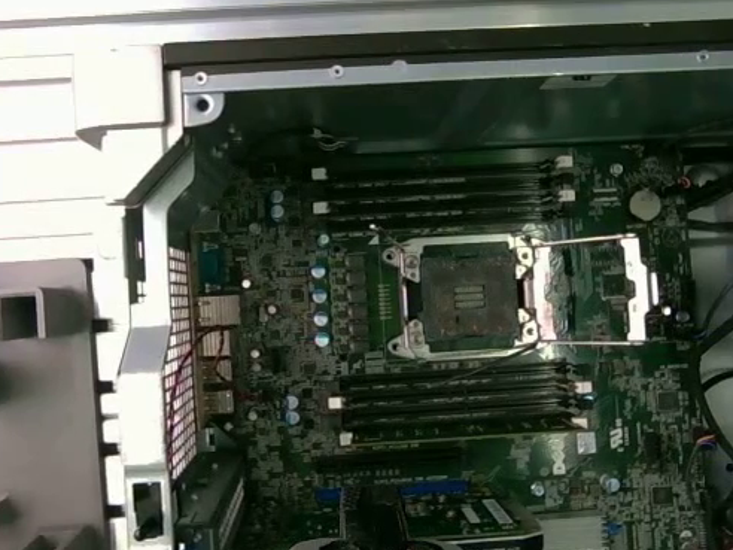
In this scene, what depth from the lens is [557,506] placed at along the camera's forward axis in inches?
14.46

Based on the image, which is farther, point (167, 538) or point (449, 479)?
point (449, 479)

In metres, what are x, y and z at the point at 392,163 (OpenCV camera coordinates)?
(0.016, -0.069, 0.365)

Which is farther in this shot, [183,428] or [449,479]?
[449,479]

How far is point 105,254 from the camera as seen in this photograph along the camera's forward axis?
0.222m

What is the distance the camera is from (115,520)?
1.198ft

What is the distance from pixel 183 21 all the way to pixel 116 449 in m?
0.281

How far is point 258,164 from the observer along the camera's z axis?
0.357 metres

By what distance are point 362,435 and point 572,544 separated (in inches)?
5.66

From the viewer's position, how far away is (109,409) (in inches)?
14.50

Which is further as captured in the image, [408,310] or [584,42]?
[408,310]

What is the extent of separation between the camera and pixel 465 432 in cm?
36.1

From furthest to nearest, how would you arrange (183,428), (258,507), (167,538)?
(258,507), (183,428), (167,538)

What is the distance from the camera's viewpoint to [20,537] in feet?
1.163

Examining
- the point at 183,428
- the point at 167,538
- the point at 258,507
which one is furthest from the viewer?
the point at 258,507

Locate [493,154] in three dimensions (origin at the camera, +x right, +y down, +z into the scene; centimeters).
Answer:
(7.9, -7.5, 37.1)

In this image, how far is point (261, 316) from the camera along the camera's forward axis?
0.356 metres

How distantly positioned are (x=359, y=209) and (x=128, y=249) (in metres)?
0.167

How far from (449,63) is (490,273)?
0.173 metres

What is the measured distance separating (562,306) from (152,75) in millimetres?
272

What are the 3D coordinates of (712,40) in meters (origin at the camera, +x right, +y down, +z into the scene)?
(0.129, -0.087, 0.226)

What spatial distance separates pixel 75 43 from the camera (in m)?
0.374

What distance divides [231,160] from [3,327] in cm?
16.3
